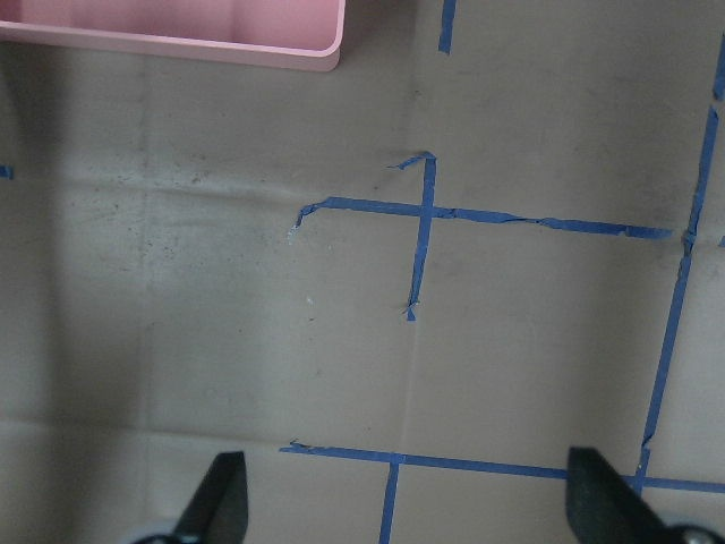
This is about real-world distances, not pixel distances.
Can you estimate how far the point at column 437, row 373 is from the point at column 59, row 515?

Somewhere around 40.8 cm.

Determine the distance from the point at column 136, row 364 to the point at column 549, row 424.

Just about 39.9 cm.

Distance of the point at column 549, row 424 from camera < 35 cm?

no

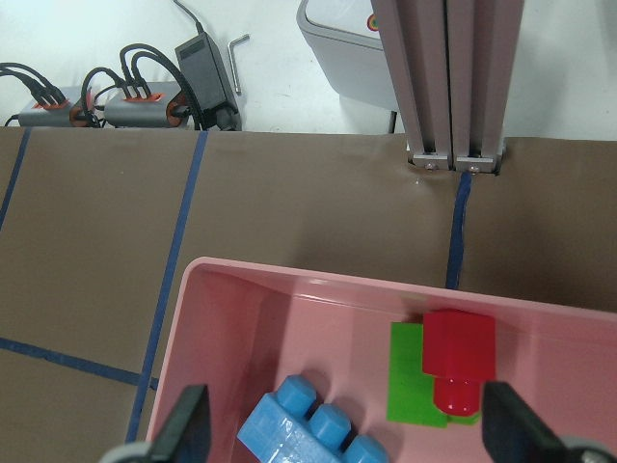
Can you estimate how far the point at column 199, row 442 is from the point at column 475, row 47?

Somewhere around 21.2 cm.

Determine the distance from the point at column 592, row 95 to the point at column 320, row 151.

Just about 25.1 cm.

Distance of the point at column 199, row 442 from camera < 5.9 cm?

no

